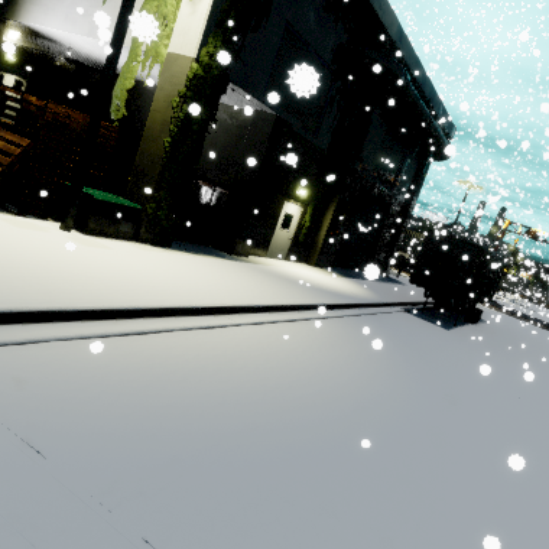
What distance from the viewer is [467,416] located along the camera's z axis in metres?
8.05

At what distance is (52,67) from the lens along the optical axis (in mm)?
22702

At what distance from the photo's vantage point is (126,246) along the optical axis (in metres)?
12.0

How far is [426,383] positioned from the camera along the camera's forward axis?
9351 mm

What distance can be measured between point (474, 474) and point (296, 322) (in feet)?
19.1

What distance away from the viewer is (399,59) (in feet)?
65.8

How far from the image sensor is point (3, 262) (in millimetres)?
7761

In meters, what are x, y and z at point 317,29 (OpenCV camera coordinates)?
(1.61, -8.49, 16.30)

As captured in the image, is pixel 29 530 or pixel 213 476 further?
pixel 213 476

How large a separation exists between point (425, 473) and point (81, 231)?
9.57 m

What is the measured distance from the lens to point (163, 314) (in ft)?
26.4

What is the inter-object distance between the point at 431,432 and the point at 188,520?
4.41 metres

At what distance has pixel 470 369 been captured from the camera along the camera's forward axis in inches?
477

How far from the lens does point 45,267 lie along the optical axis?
8123 millimetres

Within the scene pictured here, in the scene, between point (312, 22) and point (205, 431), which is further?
point (312, 22)

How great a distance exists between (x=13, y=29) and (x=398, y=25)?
48.2 ft

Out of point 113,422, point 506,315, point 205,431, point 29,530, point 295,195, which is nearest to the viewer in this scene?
point 29,530

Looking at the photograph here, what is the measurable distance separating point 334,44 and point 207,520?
17.5 m

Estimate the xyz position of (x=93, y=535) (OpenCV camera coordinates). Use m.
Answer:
(-1.19, 1.78, 3.31)

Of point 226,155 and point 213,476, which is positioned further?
point 226,155

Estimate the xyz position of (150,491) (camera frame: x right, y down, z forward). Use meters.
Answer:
(-0.96, 1.76, 3.86)

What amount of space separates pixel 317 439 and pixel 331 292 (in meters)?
10.3

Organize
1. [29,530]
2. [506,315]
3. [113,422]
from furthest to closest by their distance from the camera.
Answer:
[506,315], [113,422], [29,530]
